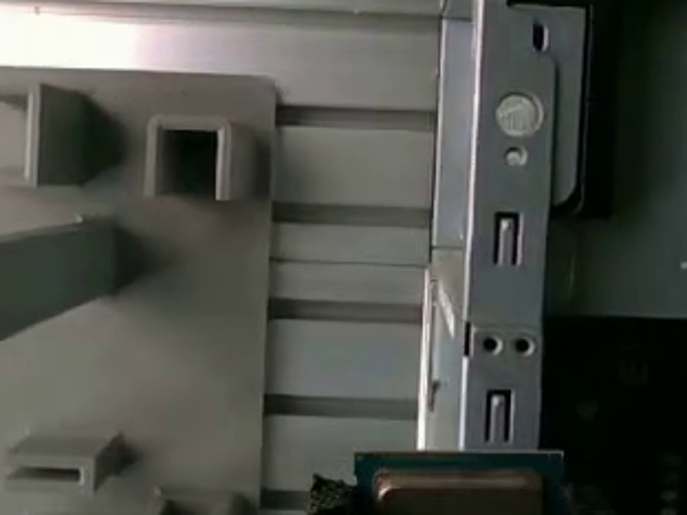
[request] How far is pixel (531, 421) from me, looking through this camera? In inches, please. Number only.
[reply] 7.4
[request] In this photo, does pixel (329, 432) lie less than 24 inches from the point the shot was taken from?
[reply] Yes.
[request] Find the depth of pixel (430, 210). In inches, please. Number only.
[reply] 14.1
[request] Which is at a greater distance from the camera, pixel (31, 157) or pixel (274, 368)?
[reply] pixel (274, 368)
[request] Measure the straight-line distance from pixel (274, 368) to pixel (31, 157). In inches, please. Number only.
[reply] 5.0
